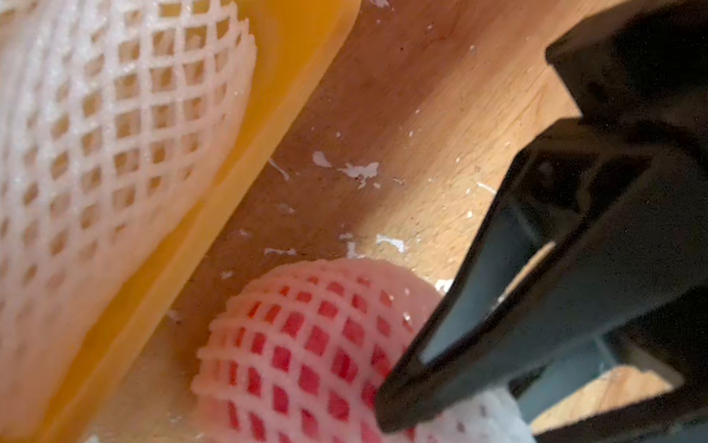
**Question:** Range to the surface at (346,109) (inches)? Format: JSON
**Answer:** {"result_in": 9.2}

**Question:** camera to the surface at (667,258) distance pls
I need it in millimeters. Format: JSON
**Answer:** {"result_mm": 87}

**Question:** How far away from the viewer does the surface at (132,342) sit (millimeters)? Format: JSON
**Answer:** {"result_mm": 120}

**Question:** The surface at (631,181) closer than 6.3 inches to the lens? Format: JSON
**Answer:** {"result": true}

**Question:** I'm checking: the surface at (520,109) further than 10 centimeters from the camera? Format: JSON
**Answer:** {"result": true}

